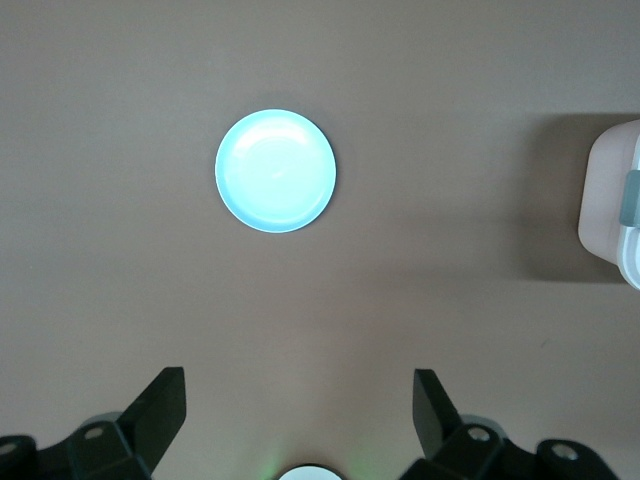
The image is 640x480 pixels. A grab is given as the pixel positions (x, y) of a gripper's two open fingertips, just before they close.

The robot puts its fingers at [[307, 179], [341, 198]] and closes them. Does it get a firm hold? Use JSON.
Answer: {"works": true}

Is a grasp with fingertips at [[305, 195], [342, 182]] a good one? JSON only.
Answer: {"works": false, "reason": "slips"}

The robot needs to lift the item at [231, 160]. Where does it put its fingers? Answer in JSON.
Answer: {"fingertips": [[216, 145], [250, 155]]}

